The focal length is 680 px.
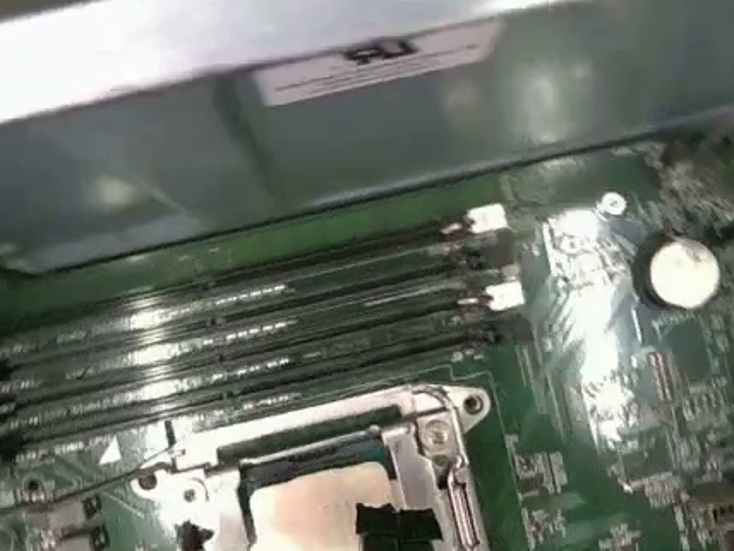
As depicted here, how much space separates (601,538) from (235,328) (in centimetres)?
12.2

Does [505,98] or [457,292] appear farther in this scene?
[457,292]

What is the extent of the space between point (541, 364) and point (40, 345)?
14.4 centimetres

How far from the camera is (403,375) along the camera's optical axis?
19.5cm

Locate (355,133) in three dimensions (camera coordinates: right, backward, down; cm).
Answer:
(-0.2, -12.1, -2.5)

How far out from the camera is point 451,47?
0.09 m

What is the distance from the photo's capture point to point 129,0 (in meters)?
0.04

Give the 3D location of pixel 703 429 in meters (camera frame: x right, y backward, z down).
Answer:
(0.099, -0.199, 0.045)

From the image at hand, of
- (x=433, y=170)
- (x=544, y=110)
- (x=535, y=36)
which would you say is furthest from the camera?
(x=433, y=170)

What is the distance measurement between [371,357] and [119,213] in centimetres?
8.2

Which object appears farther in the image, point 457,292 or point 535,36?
point 457,292

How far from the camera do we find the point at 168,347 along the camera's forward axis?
19.2cm

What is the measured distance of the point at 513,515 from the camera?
19.6cm

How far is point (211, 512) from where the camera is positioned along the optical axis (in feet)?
0.62

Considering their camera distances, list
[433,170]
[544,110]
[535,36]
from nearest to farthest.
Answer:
[535,36] < [544,110] < [433,170]

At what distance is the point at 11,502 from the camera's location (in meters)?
0.19

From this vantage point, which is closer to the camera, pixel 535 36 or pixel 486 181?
pixel 535 36

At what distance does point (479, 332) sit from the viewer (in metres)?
0.19

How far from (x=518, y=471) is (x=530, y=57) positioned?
0.13 metres

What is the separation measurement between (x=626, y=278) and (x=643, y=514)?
0.07 m

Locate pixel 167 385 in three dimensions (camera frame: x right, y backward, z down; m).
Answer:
(-0.057, -0.192, 0.031)

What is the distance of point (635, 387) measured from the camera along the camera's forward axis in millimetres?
199

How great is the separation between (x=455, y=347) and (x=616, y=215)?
0.06 m
